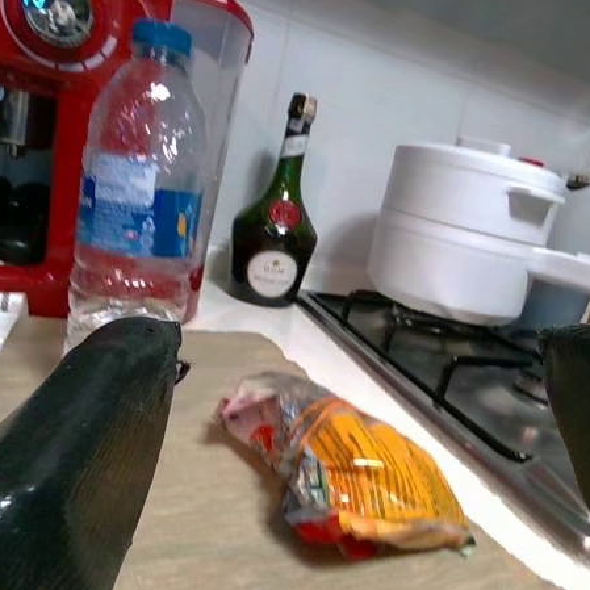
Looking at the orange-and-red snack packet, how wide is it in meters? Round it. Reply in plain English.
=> That'd be about 0.06 m.
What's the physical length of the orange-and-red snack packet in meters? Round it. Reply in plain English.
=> 0.14 m end to end.
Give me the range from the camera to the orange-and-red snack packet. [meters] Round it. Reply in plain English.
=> Somewhere near 0.23 m.
